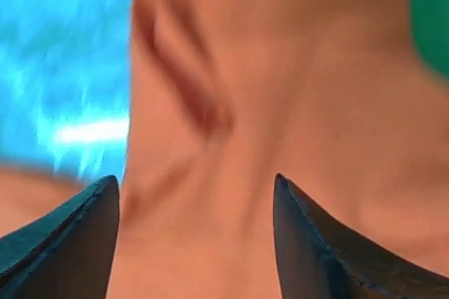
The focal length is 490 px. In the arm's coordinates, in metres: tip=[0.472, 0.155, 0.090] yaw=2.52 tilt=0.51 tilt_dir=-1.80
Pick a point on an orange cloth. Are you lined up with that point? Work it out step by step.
Orange cloth: pixel (277, 63)
Spot straight below the gripper: (236, 105)
Offset right in the picture ~ 0.017 m
Offset up in the picture ~ 0.021 m
Picture right, in the arm's axes = (cos(yaw), sin(yaw)) = (cos(2.52), sin(2.52)) = (-0.813, 0.582)
Picture up, in the arm's axes = (-sin(yaw), cos(yaw)) = (-0.582, -0.813)
Move = offset right * picture right + offset up * picture up = 0.017 * (-0.813, 0.582) + 0.021 * (-0.582, -0.813) = (-0.026, -0.007) m
Target = tip + move = (0.472, 0.155) + (-0.026, -0.007) = (0.446, 0.148) m
Distance to move = sqrt((-0.026)**2 + (-0.007)**2) = 0.027 m
Lined up (within 0.02 m)? 0.027 >= 0.02, so no
